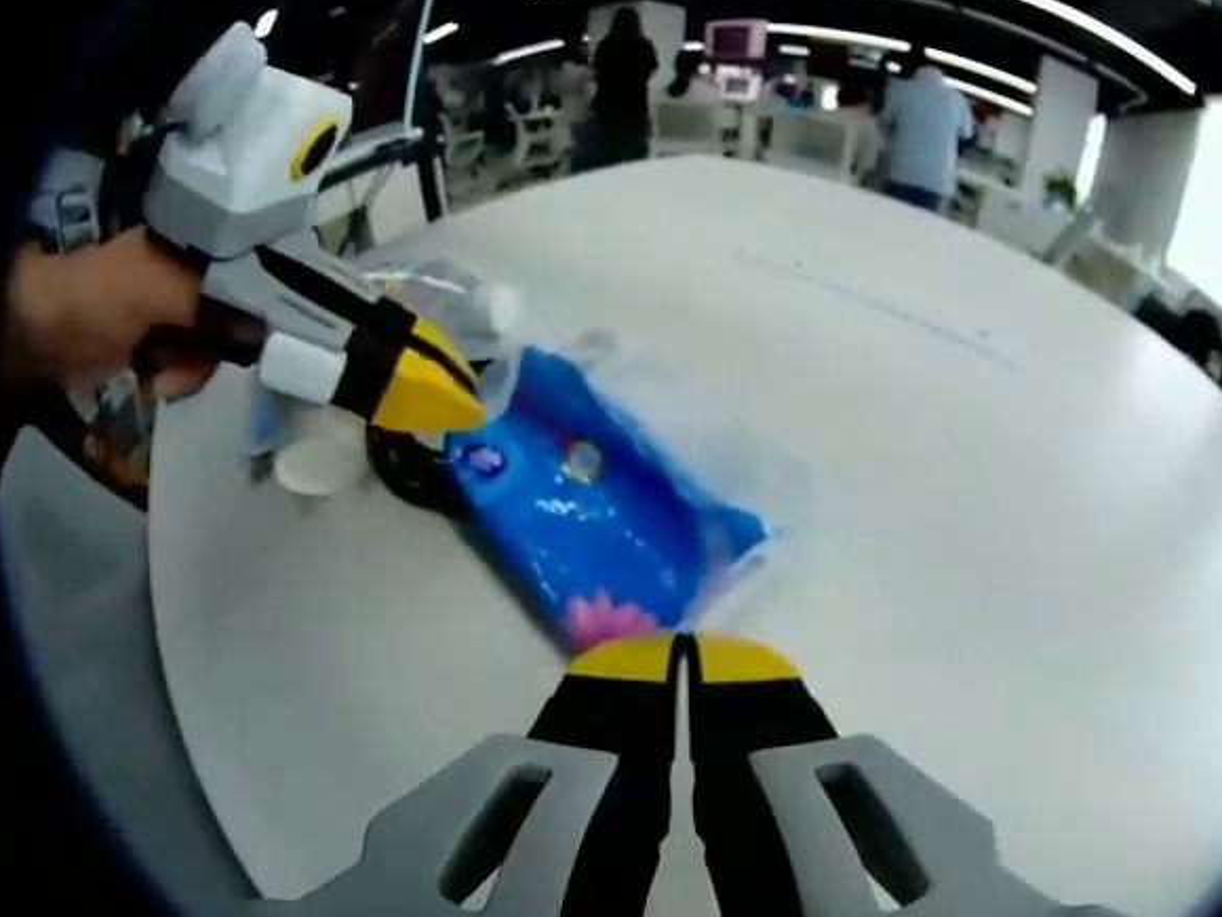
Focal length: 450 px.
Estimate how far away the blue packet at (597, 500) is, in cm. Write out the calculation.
Actual span ≈ 7.1 cm
Endpoints: (525, 585), (648, 441)
Span in the image = √((648 − 525)² + (585 − 441)²) = 189 px
Depth = focal length × actual span / span in the image = 450 × 7.1 / 189 = 16.9 cm
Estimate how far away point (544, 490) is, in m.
0.17
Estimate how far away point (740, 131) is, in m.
2.96
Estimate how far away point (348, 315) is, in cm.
14.4
